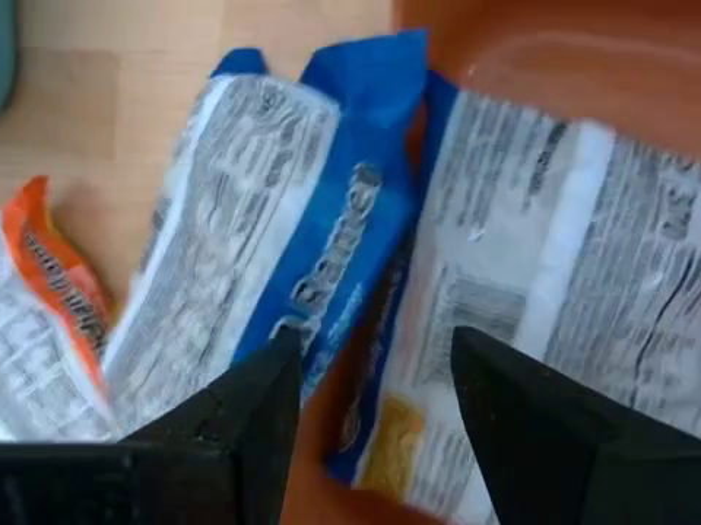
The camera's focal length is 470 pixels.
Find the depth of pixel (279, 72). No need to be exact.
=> I'd estimate 0.18 m.
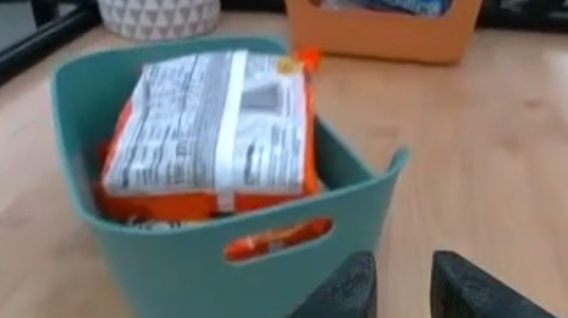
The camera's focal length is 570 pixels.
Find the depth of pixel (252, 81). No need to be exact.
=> I'd estimate 0.34 m.
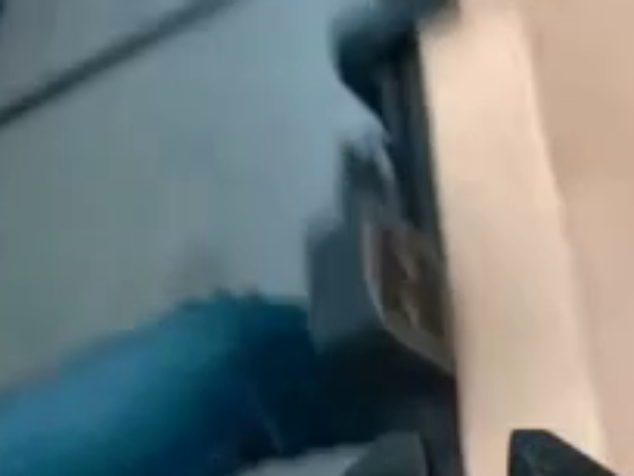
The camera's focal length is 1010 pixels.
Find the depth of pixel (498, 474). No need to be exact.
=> I'd estimate 0.30 m.
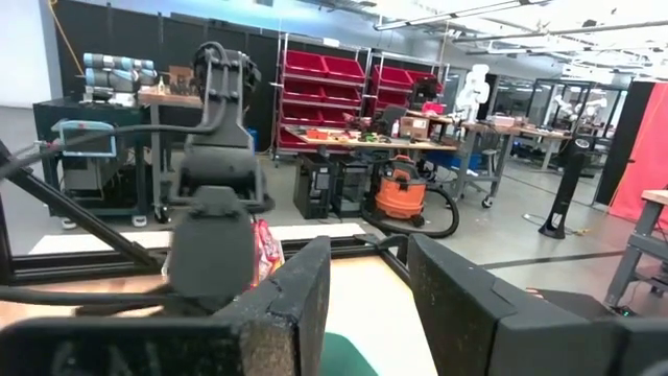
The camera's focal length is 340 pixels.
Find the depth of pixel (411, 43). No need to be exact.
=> I'd estimate 5.45 m.
